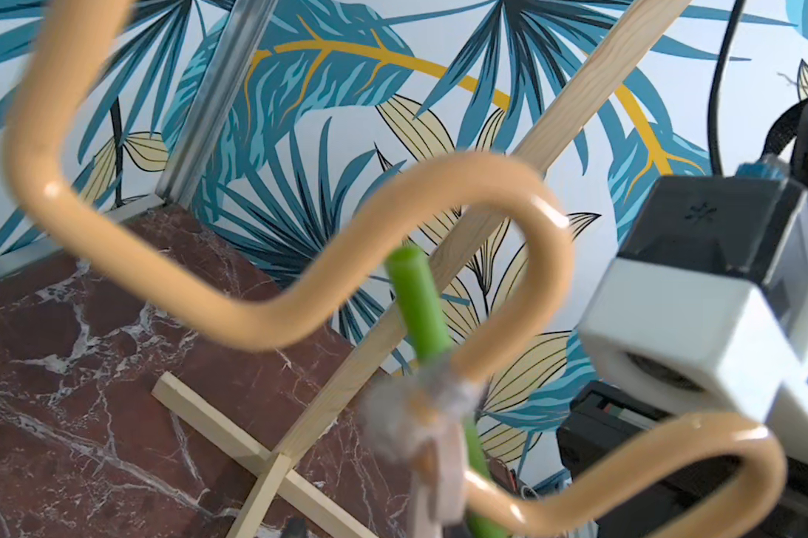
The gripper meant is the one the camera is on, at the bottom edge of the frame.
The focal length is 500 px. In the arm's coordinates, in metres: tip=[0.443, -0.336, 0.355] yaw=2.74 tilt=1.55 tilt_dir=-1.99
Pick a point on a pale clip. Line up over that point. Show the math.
Pale clip: pixel (434, 499)
Spot straight below the gripper: (370, 531)
Offset right in the picture ≈ 0.002 m
Offset up in the picture ≈ -0.004 m
Picture right, in the arm's axes = (cos(yaw), sin(yaw)) = (cos(2.74), sin(2.74)) = (-0.920, 0.391)
Picture up, in the arm's axes = (-sin(yaw), cos(yaw)) = (-0.391, -0.920)
Move = offset right × picture right + offset up × picture up = 0.002 × (-0.920, 0.391) + (-0.004) × (-0.391, -0.920) = (0.000, 0.004) m
New position = tip + move = (0.443, -0.336) + (0.000, 0.004) = (0.443, -0.332) m
Length of the move = √(0.000² + 0.004²) = 0.004 m
Lined up to begin with (within 0.02 m)? 0.004 < 0.02, so yes
